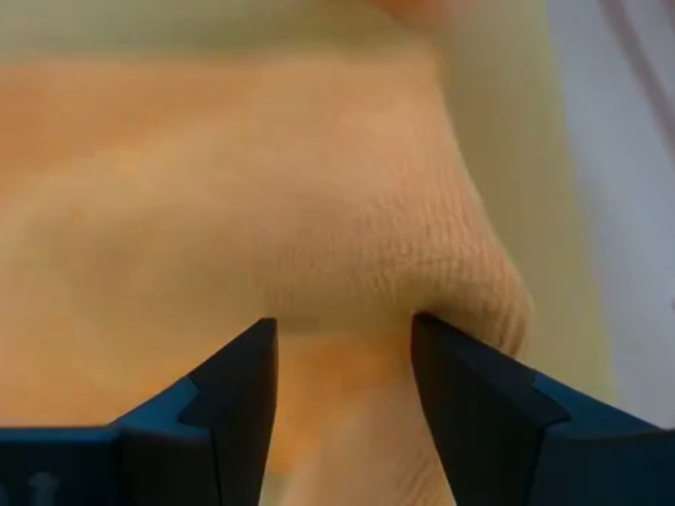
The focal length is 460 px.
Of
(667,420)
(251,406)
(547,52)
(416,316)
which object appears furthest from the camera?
(667,420)

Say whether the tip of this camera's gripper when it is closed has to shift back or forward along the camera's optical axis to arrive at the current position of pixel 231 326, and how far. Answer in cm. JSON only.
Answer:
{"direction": "forward", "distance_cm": 3.0}

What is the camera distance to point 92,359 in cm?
15.0

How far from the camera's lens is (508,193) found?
0.621 feet

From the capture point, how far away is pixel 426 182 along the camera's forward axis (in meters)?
0.114

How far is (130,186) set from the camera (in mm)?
143

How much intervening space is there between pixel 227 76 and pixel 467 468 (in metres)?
0.133

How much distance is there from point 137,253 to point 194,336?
33mm

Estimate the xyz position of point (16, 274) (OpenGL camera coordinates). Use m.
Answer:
(-0.108, -0.007, -0.144)

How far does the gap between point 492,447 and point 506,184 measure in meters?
0.138

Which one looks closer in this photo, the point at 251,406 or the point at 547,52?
the point at 251,406

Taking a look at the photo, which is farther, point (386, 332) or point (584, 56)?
point (584, 56)

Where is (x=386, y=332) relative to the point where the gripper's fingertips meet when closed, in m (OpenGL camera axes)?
(0.011, 0.000, -0.008)

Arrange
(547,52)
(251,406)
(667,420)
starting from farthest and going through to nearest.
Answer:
(667,420) → (547,52) → (251,406)

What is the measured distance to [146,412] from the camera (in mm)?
60

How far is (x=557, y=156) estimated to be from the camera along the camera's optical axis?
7.58 inches

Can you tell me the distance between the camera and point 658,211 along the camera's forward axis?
20.5 cm

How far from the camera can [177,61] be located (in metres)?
0.153

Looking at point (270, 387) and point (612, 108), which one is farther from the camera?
point (612, 108)

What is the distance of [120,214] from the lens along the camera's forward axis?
0.142 m

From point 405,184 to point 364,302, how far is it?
1.22 inches

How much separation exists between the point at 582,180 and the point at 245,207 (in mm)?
144

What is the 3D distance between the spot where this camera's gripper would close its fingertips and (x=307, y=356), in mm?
24

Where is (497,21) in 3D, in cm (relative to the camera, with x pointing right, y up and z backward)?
(6.2, 9.0, -18.2)

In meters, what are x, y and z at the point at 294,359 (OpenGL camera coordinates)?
(-0.013, -0.031, -0.130)

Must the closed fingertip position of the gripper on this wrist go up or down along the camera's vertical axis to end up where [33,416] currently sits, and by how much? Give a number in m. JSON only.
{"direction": "down", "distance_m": 0.036}

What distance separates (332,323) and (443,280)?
34 millimetres
